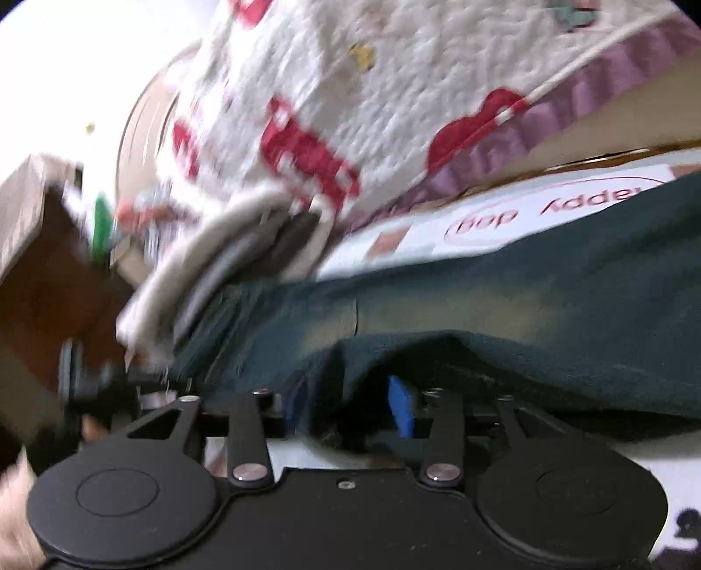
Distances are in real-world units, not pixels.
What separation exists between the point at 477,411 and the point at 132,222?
1.12 metres

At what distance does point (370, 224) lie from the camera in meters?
0.58

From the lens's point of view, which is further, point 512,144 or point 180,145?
point 180,145

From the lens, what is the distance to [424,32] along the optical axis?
0.28m

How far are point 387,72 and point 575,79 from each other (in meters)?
0.24

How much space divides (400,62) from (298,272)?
380 millimetres

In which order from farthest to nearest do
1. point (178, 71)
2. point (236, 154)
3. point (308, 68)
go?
1. point (178, 71)
2. point (236, 154)
3. point (308, 68)

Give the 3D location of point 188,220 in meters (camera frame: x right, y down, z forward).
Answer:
(-0.519, -0.263, 0.901)

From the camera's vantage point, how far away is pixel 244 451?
0.207 ft

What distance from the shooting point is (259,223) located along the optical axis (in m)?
0.53

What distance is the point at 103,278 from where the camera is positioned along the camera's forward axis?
2.478 ft

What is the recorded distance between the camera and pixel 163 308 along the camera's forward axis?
1.336ft

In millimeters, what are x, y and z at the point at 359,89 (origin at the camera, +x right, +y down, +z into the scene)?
(6, -308, 394)

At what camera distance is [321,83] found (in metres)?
0.41

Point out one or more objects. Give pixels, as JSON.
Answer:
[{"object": "brown cabinet", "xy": [39, 280]}, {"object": "jeans", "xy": [547, 324]}]

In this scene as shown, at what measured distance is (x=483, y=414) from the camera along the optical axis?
0.08 meters

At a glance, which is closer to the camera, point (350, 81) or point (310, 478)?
point (310, 478)

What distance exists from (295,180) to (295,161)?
1.92 inches
